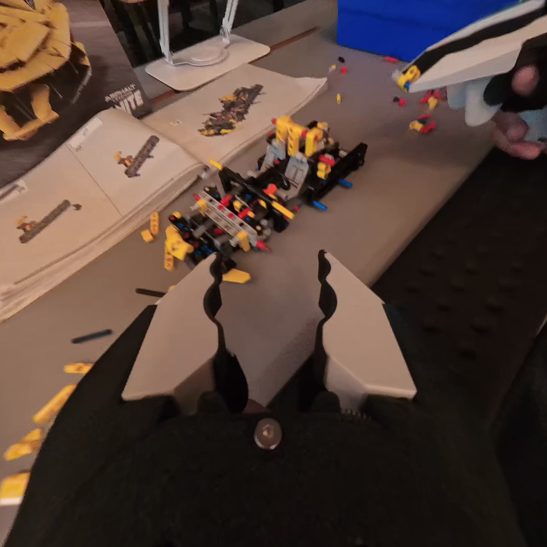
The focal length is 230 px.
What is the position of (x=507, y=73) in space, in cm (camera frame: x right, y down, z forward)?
(17.5, -14.9, 17.1)

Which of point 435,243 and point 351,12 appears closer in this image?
point 435,243

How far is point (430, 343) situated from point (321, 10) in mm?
810

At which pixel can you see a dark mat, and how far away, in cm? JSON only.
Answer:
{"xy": [473, 296], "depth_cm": 16.8}

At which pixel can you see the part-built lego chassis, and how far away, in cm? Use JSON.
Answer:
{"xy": [266, 189], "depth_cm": 22.7}

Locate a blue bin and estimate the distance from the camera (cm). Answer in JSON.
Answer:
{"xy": [414, 23], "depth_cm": 36.3}

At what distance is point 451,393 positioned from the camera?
0.061 metres

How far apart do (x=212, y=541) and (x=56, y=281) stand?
0.289 meters

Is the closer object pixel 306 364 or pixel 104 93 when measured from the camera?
pixel 306 364

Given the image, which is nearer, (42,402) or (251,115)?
(42,402)

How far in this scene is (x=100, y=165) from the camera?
0.301 meters

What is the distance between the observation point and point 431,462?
0.048 meters

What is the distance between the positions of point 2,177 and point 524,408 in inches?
22.91

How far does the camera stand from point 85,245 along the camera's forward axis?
25.1cm

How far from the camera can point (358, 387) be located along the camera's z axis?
6.4 cm

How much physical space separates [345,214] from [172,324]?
0.713 feet

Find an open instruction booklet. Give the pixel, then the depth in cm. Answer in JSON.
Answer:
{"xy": [118, 189], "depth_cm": 28.3}

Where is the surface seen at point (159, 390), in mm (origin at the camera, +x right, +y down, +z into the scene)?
(-30, 31, 62)

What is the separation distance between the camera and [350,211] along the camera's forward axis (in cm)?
24.9

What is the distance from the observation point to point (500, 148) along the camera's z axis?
0.256 metres

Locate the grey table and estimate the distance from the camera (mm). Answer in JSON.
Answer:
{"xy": [385, 207], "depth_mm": 248}

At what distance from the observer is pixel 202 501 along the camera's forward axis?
0.041 m
